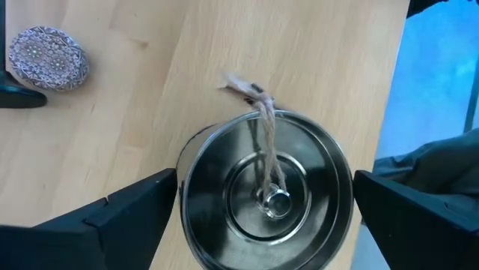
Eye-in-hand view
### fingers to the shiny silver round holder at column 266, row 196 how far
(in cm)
It's 1.0 centimeters.

